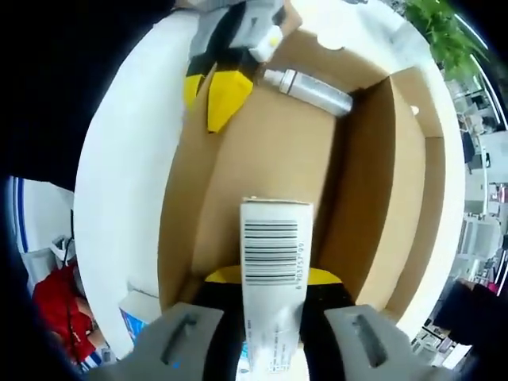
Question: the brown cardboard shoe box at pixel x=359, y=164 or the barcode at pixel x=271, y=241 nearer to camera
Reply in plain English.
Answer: The barcode is closer.

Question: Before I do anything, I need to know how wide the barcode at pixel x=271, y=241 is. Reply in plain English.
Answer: Looks like 2.1 centimetres.

